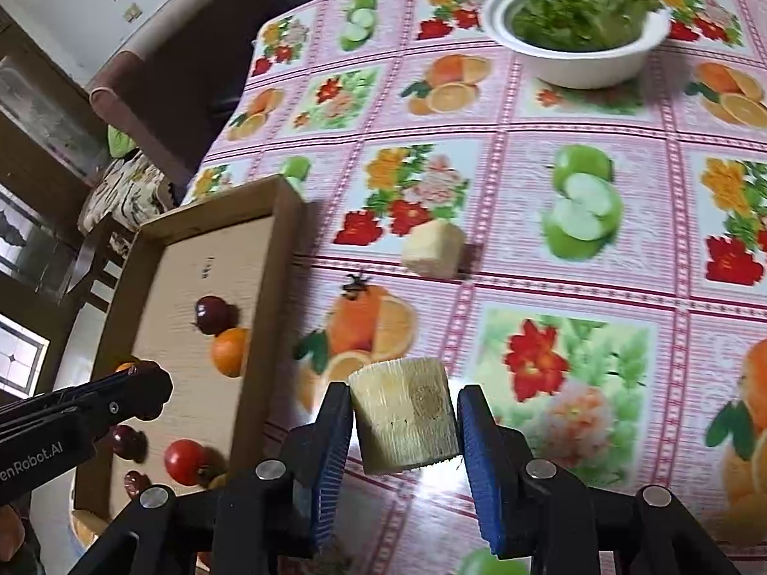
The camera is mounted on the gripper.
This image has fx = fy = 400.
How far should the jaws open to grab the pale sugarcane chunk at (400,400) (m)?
That'd be about 0.029 meters.
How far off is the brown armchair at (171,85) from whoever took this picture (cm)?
Around 106.2 centimeters.
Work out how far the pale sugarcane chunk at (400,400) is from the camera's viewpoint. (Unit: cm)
The camera is 10.9 centimeters from the pale sugarcane chunk at (400,400).
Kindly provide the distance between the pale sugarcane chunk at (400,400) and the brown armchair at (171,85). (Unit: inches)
It comes to 56.9 inches.
